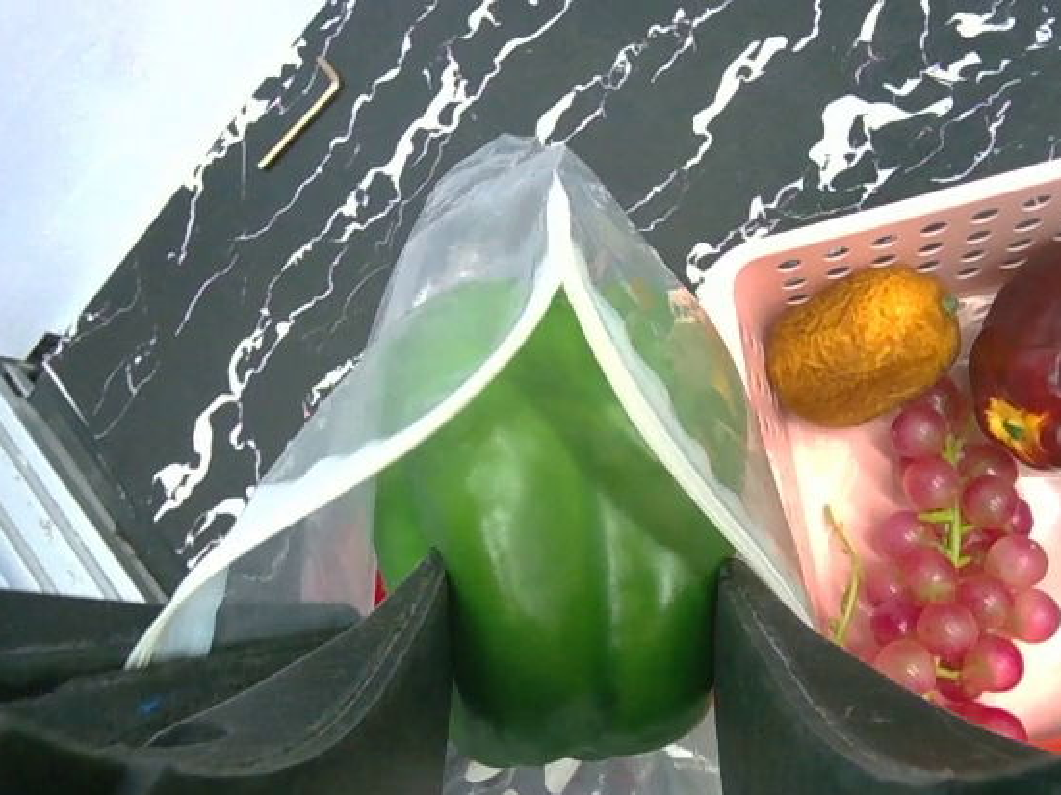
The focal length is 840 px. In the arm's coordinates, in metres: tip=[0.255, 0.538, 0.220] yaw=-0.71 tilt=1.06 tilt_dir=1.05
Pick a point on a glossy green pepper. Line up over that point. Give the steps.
Glossy green pepper: at (551, 484)
Spot straight below the gripper: (587, 577)
Offset right in the picture ≈ 0.002 m
Offset up in the picture ≈ 0.013 m
Picture right, in the arm's axes = (cos(yaw), sin(yaw)) = (cos(-0.71), sin(-0.71)) = (0.758, -0.652)
Picture up, in the arm's axes = (-sin(yaw), cos(yaw)) = (0.652, 0.758)
Move = offset right * picture right + offset up * picture up = 0.002 * (0.758, -0.652) + 0.013 * (0.652, 0.758) = (0.010, 0.009) m
Goal = tip + move = (0.255, 0.538) + (0.010, 0.009) = (0.265, 0.547) m
Length of the move = sqrt(0.010^2 + 0.009^2) = 0.013 m
Already lined up (within 0.02 m)? 0.013 < 0.02, so yes
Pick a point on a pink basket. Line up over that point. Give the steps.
Pink basket: at (1013, 214)
Spot straight below the gripper: (587, 577)
Offset right in the picture ≈ 0.096 m
Offset up in the picture ≈ 0.111 m
Picture right, in the arm's axes = (cos(yaw), sin(yaw)) = (cos(-0.71), sin(-0.71)) = (0.758, -0.652)
Picture up, in the arm's axes = (-sin(yaw), cos(yaw)) = (0.652, 0.758)
Move = offset right * picture right + offset up * picture up = 0.096 * (0.758, -0.652) + 0.111 * (0.652, 0.758) = (0.145, 0.022) m
Goal = tip + move = (0.255, 0.538) + (0.145, 0.022) = (0.400, 0.560) m
Length of the move = sqrt(0.145^2 + 0.022^2) = 0.147 m
Already lined up (within 0.02 m)? 0.147 >= 0.02, so no
